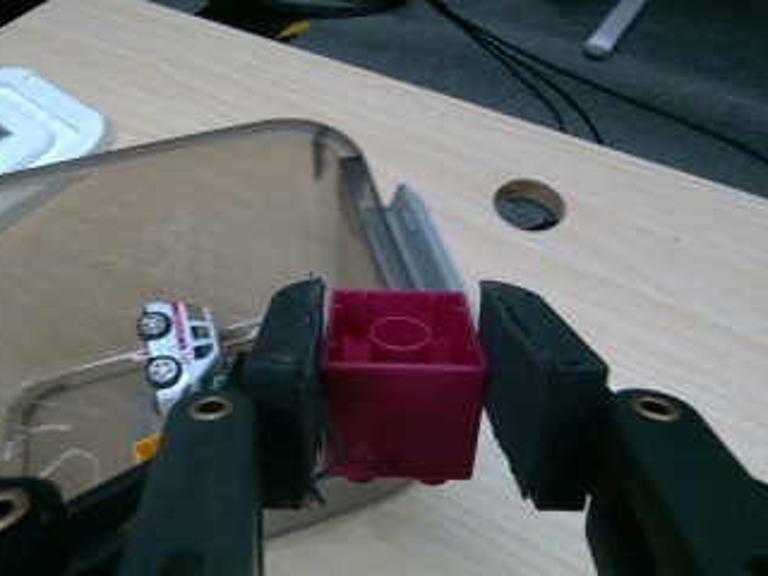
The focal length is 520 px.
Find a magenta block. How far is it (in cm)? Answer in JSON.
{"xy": [402, 382], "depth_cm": 9.4}
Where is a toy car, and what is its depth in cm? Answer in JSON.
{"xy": [176, 344], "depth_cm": 26.5}
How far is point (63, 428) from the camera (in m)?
0.29
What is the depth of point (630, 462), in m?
0.06
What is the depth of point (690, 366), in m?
0.30
